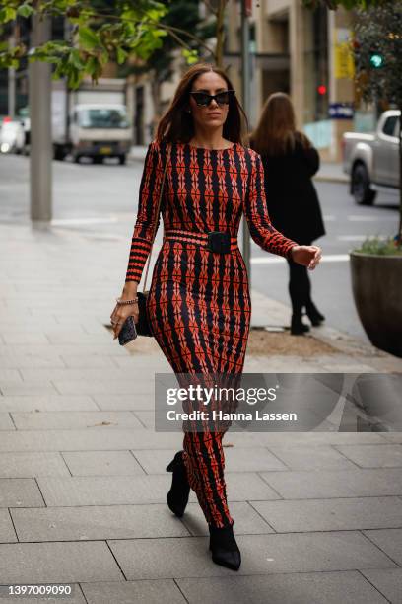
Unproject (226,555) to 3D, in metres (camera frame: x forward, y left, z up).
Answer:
(4.29, -0.09, -0.87)

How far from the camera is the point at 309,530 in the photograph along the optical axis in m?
4.74

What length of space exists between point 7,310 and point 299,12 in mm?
36352

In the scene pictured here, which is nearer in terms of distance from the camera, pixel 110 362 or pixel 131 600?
pixel 131 600

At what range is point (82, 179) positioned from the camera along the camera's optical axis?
3250 centimetres

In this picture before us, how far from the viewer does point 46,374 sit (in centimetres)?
781

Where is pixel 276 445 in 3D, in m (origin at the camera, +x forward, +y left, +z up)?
(6.09, -0.37, -0.70)

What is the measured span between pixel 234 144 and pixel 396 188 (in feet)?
61.1

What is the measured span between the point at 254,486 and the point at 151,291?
1255 mm

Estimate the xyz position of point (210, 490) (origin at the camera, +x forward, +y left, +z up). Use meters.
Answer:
(4.41, -0.03, -0.67)

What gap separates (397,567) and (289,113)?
5.53m

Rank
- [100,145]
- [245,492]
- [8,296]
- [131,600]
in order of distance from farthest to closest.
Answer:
[100,145] > [8,296] > [245,492] > [131,600]

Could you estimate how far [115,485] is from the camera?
17.4ft

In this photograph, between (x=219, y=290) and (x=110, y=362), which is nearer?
(x=219, y=290)

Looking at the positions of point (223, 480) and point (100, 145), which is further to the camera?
point (100, 145)

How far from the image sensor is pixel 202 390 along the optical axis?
4.38m

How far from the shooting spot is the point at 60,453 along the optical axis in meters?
5.84

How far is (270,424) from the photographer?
21.4 ft

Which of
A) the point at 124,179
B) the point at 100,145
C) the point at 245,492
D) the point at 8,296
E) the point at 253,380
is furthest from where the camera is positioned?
the point at 100,145

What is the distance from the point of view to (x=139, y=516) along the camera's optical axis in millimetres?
4867

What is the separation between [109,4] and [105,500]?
56.6 metres

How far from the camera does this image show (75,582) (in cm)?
406

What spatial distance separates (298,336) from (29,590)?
5.90 metres
